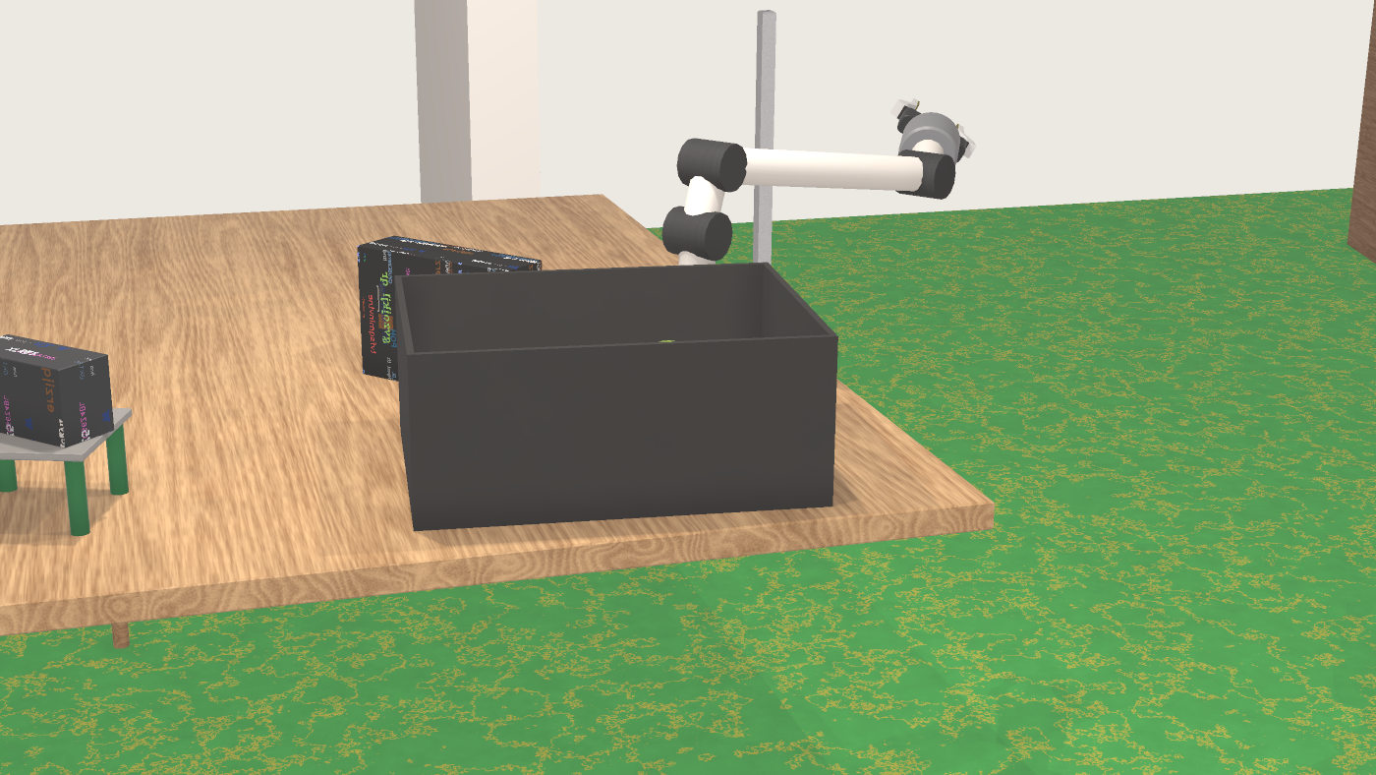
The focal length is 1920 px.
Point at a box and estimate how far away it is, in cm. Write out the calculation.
Pixel: (53, 391)
Edges: (57, 344), (57, 446)
Size in pixels = 446 - 344 = 102 px
Physical size ≈ 9.7 cm
Depth = focal length × physical size / size in pixels = 1920 × 9.7 / 102 = 182.6 cm
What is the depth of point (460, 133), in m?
3.589
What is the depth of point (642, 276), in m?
2.055
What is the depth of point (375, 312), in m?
2.222
